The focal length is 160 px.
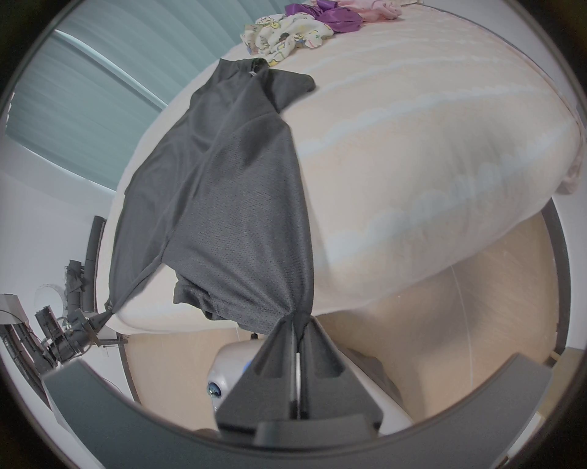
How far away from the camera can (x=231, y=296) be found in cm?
11.4

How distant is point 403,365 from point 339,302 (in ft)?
1.645

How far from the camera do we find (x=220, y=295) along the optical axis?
0.382ft

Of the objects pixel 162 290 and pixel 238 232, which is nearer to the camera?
pixel 238 232

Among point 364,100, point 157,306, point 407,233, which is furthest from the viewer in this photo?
point 157,306

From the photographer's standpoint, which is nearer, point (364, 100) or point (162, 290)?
point (364, 100)

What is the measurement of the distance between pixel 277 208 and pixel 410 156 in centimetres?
9.5

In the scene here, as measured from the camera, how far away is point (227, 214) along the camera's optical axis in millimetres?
121

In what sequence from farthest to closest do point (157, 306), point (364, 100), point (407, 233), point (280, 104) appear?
point (157, 306) → point (280, 104) → point (364, 100) → point (407, 233)

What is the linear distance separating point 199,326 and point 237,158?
0.194 metres

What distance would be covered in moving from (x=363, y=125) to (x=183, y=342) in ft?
3.799

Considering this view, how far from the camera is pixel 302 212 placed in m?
0.100

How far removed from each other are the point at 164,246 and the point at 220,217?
102 mm

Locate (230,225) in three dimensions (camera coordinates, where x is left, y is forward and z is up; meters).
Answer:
(0.048, 0.117, 0.007)

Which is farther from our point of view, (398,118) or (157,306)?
(157,306)

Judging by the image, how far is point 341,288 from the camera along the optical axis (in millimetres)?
99

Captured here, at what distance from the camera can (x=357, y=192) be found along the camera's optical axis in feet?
0.299

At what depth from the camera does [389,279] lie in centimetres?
9.1

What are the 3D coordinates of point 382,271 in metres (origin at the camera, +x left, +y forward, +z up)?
(-0.056, 0.090, -0.023)

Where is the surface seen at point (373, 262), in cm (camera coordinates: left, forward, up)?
(-4.9, 8.9, -1.7)

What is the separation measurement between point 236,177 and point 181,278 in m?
0.108

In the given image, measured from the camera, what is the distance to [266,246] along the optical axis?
105 millimetres

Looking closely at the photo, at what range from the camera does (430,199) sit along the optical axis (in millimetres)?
75
